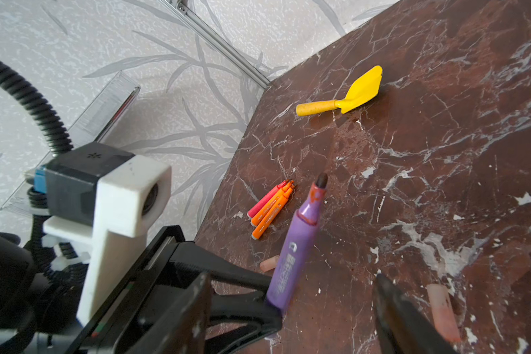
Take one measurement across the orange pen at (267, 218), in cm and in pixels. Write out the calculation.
Actual span ~ 11.6 cm
Edges: (253, 238), (292, 188)
Apparent span = sqrt((292 - 253)**2 + (238 - 188)**2) = 63 px
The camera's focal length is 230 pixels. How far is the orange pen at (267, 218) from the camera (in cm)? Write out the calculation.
Distance = focal length * actual span / apparent span = 230 * 11.6 / 63 = 42.3 cm
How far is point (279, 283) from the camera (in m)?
0.138
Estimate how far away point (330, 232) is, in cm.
32.0
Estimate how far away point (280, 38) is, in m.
0.725
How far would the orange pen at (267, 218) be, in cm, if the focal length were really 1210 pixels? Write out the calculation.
Distance = focal length * actual span / apparent span = 1210 * 11.6 / 63 = 222.8 cm
